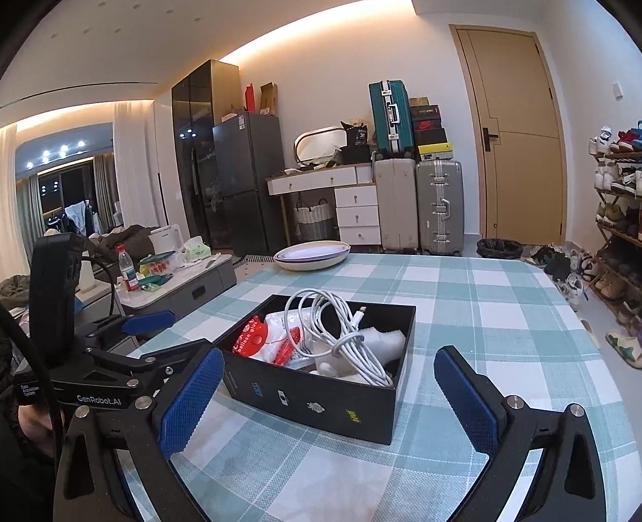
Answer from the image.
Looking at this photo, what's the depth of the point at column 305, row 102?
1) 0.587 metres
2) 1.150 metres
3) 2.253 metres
3
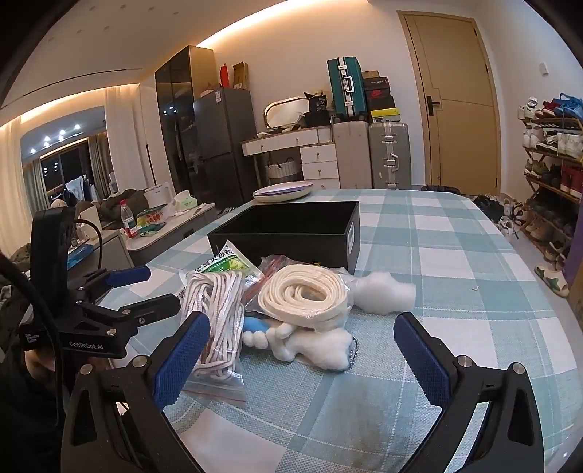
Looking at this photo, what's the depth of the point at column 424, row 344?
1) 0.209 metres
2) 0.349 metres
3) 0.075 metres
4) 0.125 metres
3
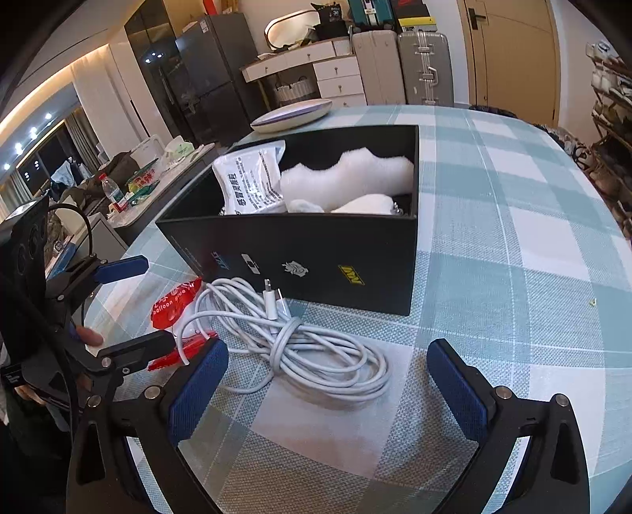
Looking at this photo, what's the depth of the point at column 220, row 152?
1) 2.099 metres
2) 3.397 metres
1
